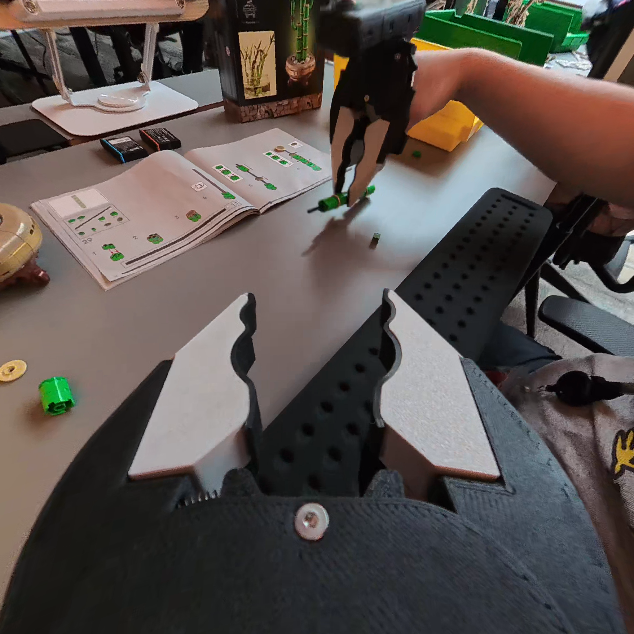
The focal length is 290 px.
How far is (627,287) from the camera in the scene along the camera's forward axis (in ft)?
2.898

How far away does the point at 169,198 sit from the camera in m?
0.370

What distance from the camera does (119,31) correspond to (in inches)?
60.12

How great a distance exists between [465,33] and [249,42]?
52.8 cm

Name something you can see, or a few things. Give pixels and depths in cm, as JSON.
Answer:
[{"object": "grey table", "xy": [161, 329], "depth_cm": 26.3}, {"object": "black perforated panel", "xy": [472, 272], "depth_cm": 31.8}, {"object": "open instruction booklet", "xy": [184, 205], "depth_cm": 36.3}, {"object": "yellow bin", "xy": [446, 126], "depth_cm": 51.8}, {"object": "loose green round brick", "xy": [56, 395], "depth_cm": 20.7}, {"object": "tan disc", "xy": [11, 370], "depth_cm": 22.7}]

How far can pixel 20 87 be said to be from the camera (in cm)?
209.1

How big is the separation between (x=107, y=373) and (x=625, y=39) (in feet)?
2.776

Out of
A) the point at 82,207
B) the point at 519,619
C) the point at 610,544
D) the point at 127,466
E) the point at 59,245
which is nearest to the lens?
the point at 519,619

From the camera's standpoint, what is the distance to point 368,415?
0.697 ft

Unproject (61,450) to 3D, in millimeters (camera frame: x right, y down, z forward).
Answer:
(-174, 91, 199)

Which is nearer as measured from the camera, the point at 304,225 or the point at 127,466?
the point at 127,466

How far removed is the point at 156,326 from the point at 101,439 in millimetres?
217

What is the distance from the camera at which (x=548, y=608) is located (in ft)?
0.132

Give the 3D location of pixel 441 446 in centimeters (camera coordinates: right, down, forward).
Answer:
(2.9, 2.9, 6.5)

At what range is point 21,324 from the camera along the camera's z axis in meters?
0.253

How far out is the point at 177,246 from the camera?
1.071ft

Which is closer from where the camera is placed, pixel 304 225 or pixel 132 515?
pixel 132 515

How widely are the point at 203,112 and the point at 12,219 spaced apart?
415 millimetres
